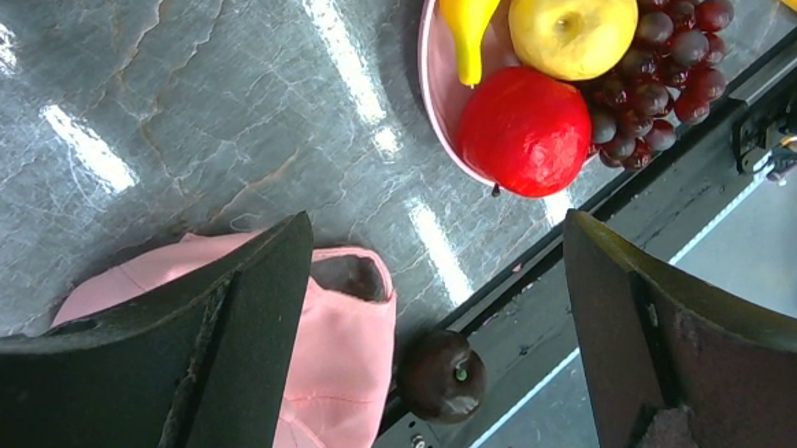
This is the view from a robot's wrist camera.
To reach the round yellow fruit at column 573, row 3, does the pink plate at column 444, row 93 need to go left or right, judging by the image?
[A] right
[B] left
[A] right
Compared to the pink plate at column 444, row 93, which way vertically is the round yellow fruit at column 573, row 3 in the image, down or up?
[A] up
[B] down
[A] up
Does moving the gripper forward 90 millimetres result in the fingertips passing the round yellow fruit at column 573, row 3?
[A] No
[B] Yes
[A] No
